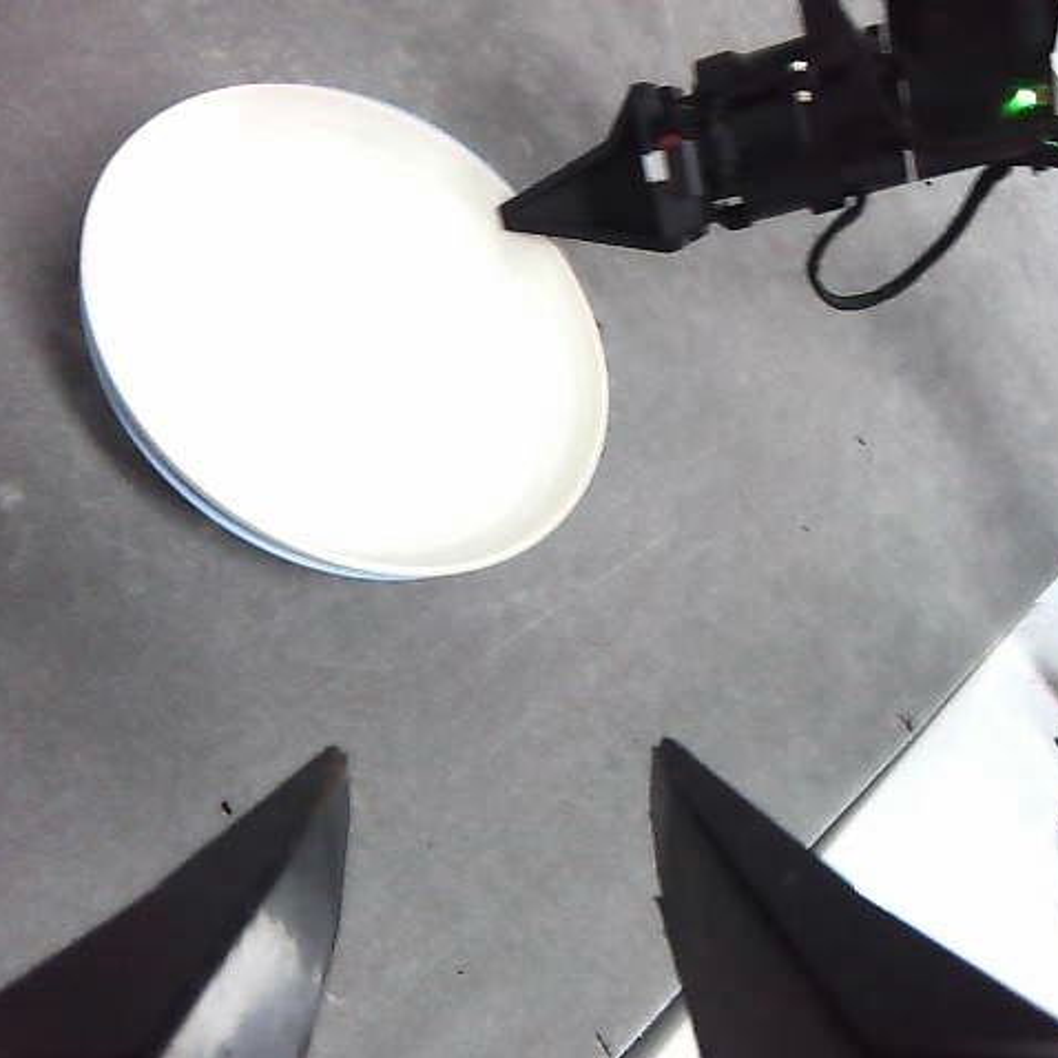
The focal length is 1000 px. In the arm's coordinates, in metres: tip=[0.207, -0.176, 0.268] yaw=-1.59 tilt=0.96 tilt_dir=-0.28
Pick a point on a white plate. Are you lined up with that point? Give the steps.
White plate: at (357, 366)
Where the gripper would land if lowered straight down: (240, 1014)
Error right in the image ≈ 0.009 m
Error up in the image ≈ 0.234 m
Image right, in the arm's axes = (cos(yaw), sin(yaw)) = (cos(-1.59), sin(-1.59)) = (-0.019, -1.000)
Image up, in the arm's axes = (-sin(yaw), cos(yaw)) = (1.000, -0.019)
Move = error right * image right + error up * image up = 0.009 * (-0.019, -1.000) + 0.234 * (1.000, -0.019) = (0.234, -0.013) m
Target = tip + move = (0.207, -0.176) + (0.234, -0.013) = (0.441, -0.189) m
Distance to move = sqrt(0.234^2 + (-0.013)^2) = 0.234 m
Lined up (within 0.02 m)? 0.234 >= 0.02, so no
